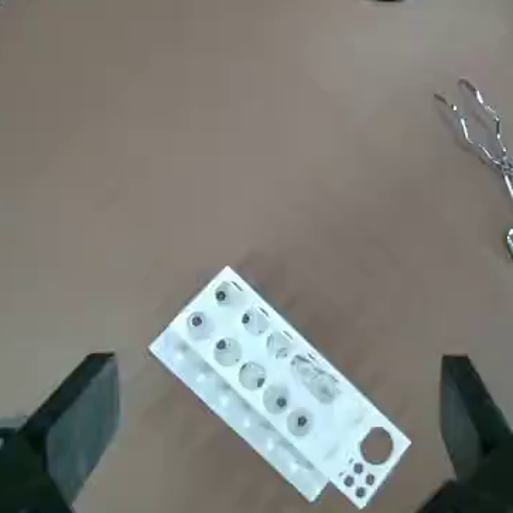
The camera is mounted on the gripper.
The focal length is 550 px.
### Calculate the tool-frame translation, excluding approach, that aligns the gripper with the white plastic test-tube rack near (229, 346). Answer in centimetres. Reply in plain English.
The in-plane displacement from the gripper axis to the white plastic test-tube rack near (229, 346) amounts to 7 cm to the left and 12 cm down.

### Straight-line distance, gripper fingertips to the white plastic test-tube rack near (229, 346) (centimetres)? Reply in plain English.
The distance from the fingertips to the white plastic test-tube rack is 32 cm.

